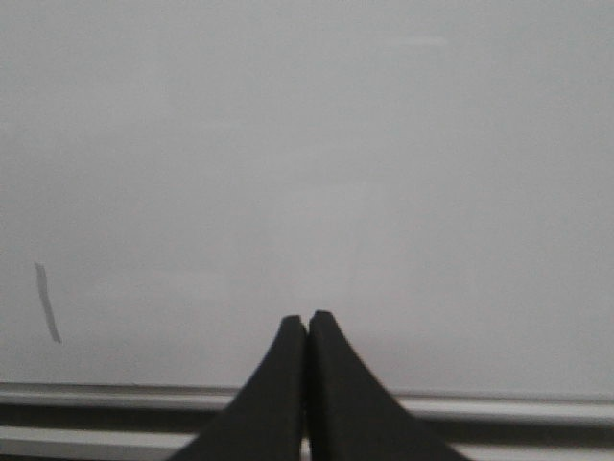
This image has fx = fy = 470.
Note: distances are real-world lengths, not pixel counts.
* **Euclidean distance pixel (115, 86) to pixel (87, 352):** 7.9 in
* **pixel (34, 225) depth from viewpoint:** 13.0 in
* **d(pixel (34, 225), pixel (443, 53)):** 11.4 in
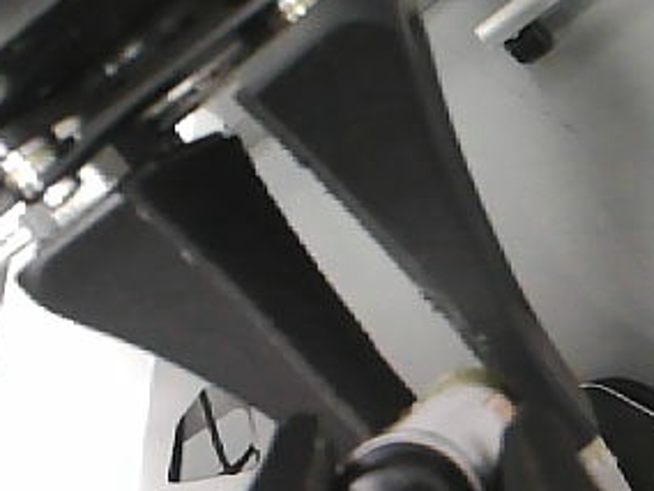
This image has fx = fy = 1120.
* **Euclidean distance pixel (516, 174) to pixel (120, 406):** 31.3 in
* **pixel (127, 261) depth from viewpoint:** 5.9 in
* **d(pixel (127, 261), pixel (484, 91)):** 46.8 in
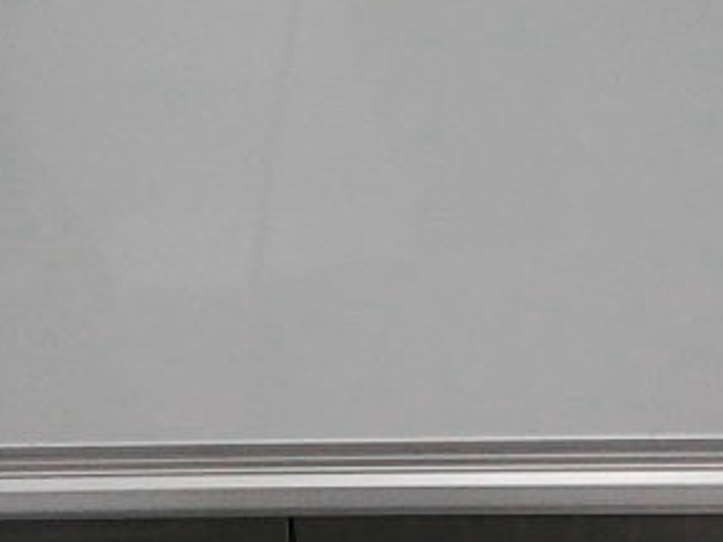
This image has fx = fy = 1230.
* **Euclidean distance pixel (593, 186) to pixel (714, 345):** 2.0 in
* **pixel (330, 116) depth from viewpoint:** 10.8 in
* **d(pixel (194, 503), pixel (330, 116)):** 4.1 in
